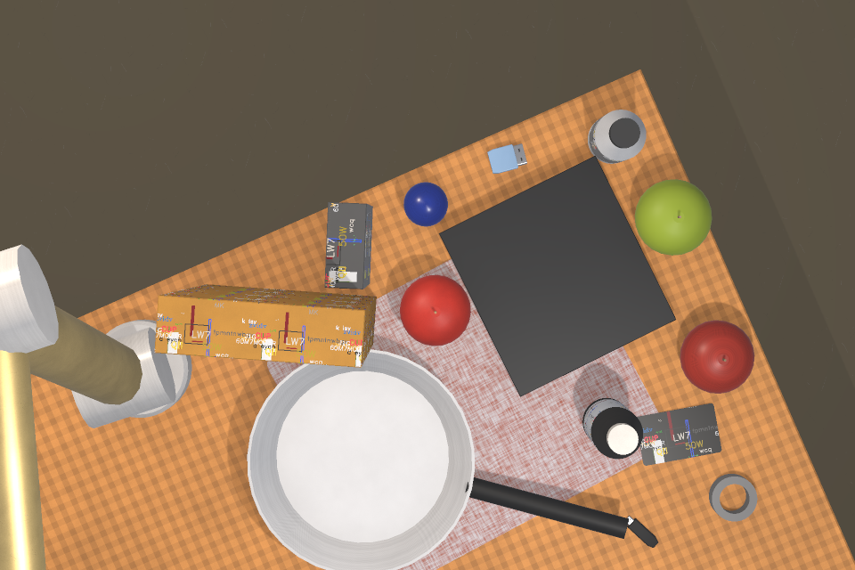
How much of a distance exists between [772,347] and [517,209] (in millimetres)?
1086

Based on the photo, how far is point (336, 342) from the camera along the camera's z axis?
56.03 inches

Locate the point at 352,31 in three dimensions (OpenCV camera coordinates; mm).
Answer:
(-124, -417, 2642)

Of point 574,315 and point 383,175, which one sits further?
point 383,175

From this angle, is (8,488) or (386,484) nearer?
(8,488)

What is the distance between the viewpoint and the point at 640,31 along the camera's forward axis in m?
2.642

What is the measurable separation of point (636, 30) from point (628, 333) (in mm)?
1056

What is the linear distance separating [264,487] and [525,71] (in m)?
1.144

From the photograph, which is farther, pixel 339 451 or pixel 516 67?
pixel 516 67

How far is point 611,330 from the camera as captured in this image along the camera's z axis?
1.705 m

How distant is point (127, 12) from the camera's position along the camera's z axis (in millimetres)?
2642

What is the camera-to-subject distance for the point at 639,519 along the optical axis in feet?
5.704

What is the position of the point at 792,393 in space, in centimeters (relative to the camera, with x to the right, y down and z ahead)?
(60.4, 17.9, 266.1)

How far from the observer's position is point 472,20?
264.2cm

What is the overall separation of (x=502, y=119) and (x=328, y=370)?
3.376 feet

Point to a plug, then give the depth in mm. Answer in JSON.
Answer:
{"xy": [642, 532], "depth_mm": 1730}

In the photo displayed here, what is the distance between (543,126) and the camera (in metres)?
1.725

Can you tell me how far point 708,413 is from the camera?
1.732m
